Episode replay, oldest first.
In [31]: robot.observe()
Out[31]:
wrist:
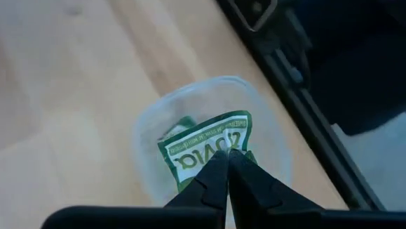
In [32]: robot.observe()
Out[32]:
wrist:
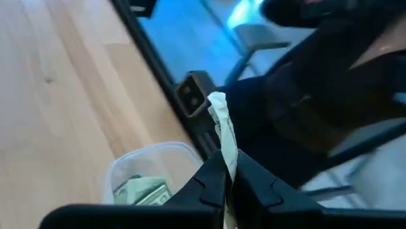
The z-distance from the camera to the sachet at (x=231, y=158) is 8.9 centimeters.
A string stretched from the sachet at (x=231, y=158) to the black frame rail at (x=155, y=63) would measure 26.7 centimeters.
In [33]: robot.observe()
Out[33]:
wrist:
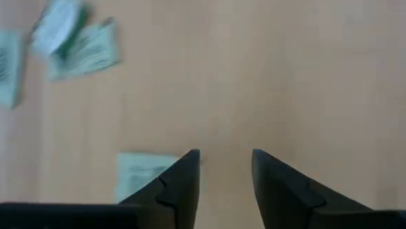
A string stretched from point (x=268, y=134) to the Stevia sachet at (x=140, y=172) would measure 9.1 centimeters.
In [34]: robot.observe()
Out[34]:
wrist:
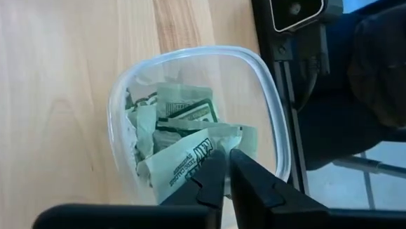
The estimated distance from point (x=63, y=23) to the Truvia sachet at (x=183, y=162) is 10.9 centimeters.
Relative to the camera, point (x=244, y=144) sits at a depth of 11.1 centimeters.
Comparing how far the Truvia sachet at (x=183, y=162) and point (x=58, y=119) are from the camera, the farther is point (x=58, y=119).
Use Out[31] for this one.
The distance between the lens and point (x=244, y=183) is 7.3 centimeters.
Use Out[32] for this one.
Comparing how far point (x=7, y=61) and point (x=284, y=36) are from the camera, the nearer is point (x=7, y=61).
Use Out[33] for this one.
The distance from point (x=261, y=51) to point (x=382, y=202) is 11.4 centimeters.
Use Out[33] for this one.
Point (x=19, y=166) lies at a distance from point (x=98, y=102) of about 8.7 centimeters.
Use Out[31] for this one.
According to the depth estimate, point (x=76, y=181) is 16.8 centimeters from the camera.
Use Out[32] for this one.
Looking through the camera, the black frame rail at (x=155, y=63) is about 32.7 centimeters away.
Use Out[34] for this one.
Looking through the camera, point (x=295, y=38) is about 18.8 centimeters away.
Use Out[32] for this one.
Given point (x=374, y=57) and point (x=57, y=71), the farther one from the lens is point (x=374, y=57).
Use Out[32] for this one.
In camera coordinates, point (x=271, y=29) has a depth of 73.4 centimeters.
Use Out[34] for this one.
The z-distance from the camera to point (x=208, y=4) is 18.5 centimeters.
